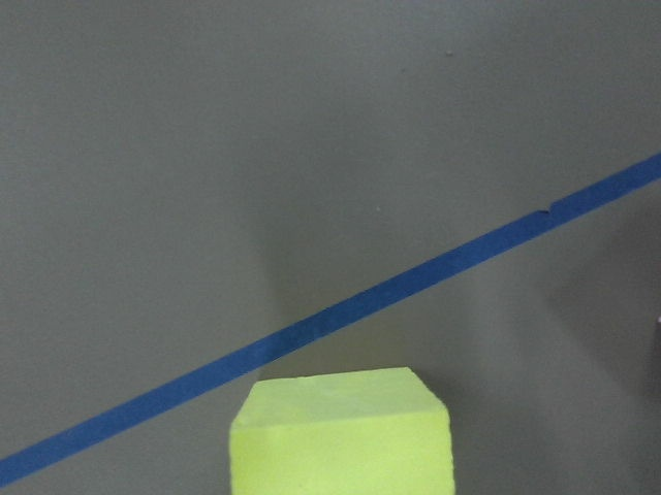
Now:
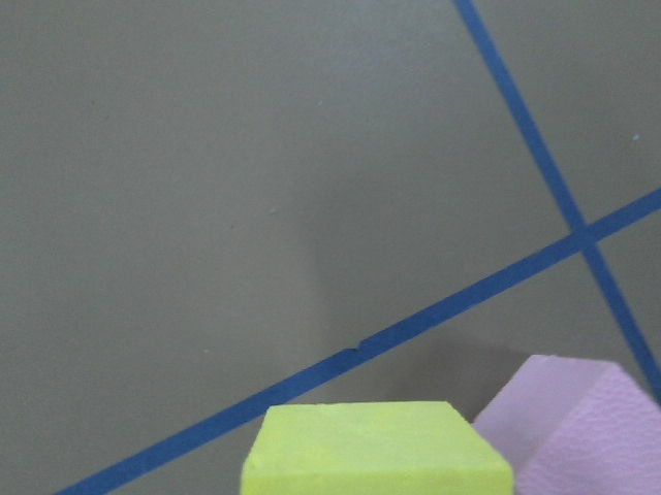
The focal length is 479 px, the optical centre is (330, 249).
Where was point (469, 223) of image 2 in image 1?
out of view
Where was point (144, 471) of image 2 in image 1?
[296, 350]
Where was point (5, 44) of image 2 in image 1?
out of view
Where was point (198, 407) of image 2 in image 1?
[360, 275]
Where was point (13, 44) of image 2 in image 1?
out of view
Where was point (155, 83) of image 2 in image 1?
out of view
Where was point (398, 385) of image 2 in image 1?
[604, 254]
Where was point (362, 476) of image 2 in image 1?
moved
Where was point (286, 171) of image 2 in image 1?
out of view
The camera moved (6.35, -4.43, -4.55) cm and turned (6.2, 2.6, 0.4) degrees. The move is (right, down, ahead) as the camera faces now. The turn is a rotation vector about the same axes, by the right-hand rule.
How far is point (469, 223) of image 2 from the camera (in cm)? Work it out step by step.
Match in image 1: out of view, so can't triangulate
Depth ≈ 24.6 cm
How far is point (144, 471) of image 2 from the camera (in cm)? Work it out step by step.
Match in image 1: (296, 350)
Lens distortion: small
Without the rotation = (296, 350) rotated by (-6.2, -2.6, -0.4) degrees = (274, 407)
Shift in x = 274 - 144 = 130 px
Pixels from centre = 274 - 330 = -56 px
Depth = (focal length * move right - pixels from centre * move ahead) / shift = (479 * 6.35 - (-56) * (-4.55)) / 130 = (3041.65 - 254.8) / 130 = 2786.85 / 130 = 21.4 cm
